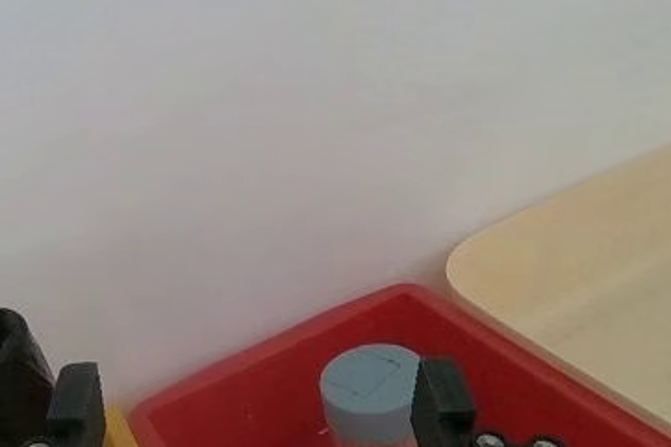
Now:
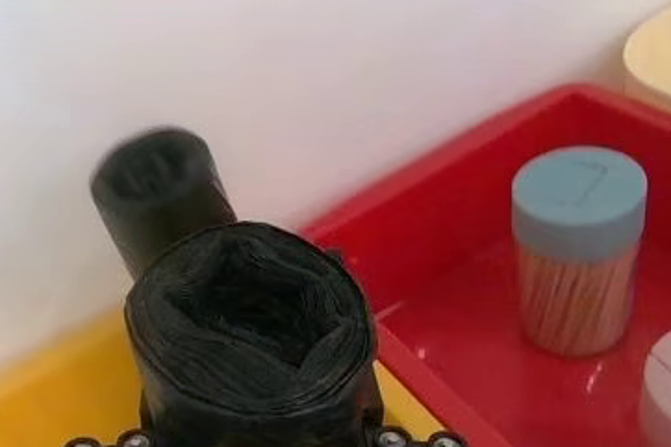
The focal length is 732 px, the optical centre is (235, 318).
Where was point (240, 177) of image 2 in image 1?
[96, 347]
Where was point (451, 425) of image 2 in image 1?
out of view
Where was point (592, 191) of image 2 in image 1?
[382, 385]
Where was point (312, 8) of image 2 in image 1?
[158, 213]
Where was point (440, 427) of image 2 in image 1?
out of view
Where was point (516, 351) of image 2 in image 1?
out of view
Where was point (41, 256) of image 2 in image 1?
out of view
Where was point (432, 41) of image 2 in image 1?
[270, 244]
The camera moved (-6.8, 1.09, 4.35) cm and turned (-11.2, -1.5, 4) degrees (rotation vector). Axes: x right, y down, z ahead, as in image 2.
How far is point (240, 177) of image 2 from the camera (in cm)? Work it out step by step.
Same point in image 1: (96, 347)
Lens distortion: small
Corrected for the turn = (96, 347) rotated by (11.2, 1.5, -4) degrees = (112, 212)
Shift in x = 112 − 240 = -128 px
Pixels from centre = 112 − 235 = -123 px
Depth = (focal length × move right − pixels from centre × move ahead) / shift = (732 × (-6.8) − (-123) × 4.35) / (-128) = (-4977.6 − (-535.05)) / (-128) = -4442.55 / (-128) = 34.7 cm
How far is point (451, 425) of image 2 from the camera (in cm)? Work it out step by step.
Same point in image 1: out of view, so can't triangulate
Depth ≈ 25.2 cm
